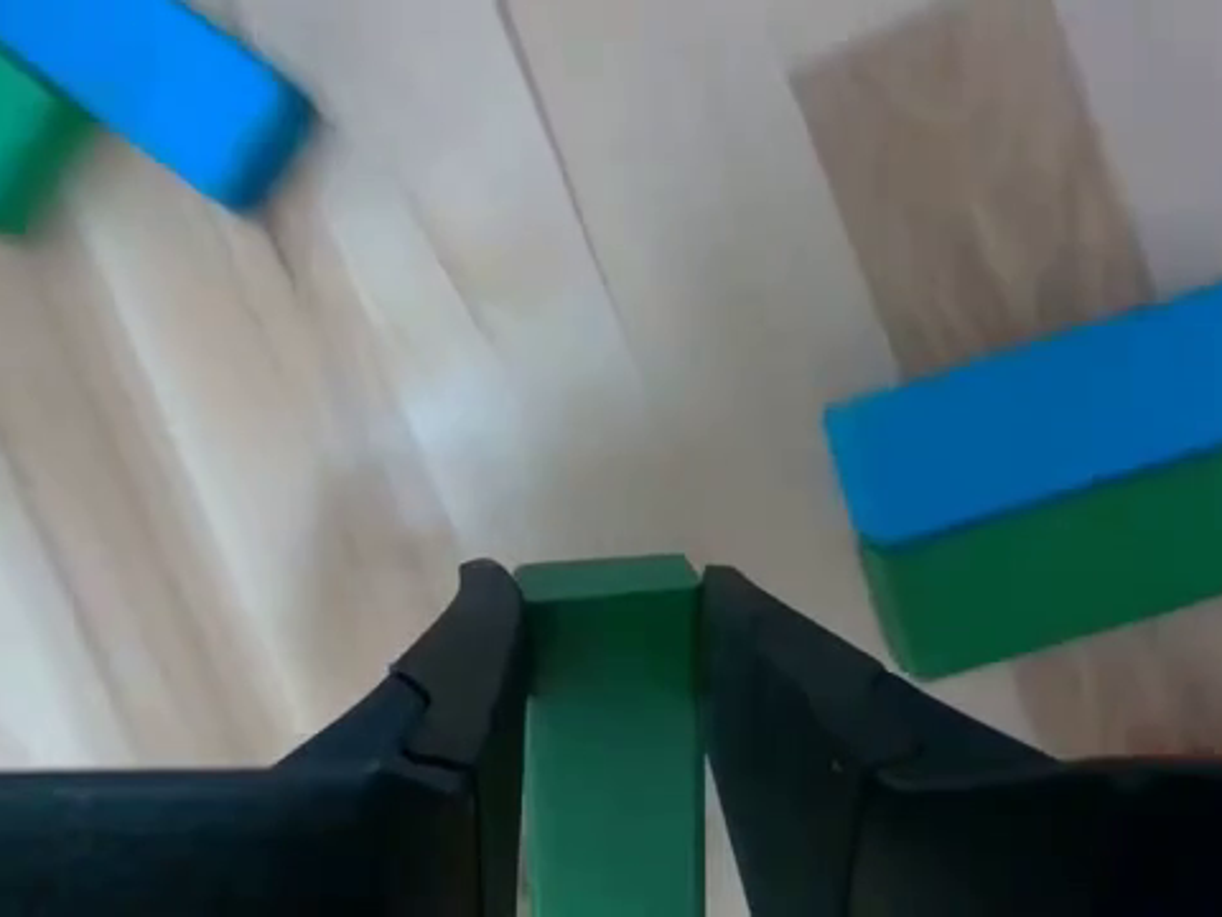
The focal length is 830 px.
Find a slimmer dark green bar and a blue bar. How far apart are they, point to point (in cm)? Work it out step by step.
Slimmer dark green bar: at (1215, 523), depth ≈ 13.5 cm
Blue bar: at (1141, 390), depth ≈ 13.4 cm
Gap across the image ≈ 2.6 cm
Depth gap = 13.5 - 13.4 = 0.1 cm
Distance = √(gap across the image² + depth gap²) = √(2.6² + 0.1²) = 2.6 cm
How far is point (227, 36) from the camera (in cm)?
13.9
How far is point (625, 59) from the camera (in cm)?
14.9
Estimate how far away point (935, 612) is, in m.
0.14
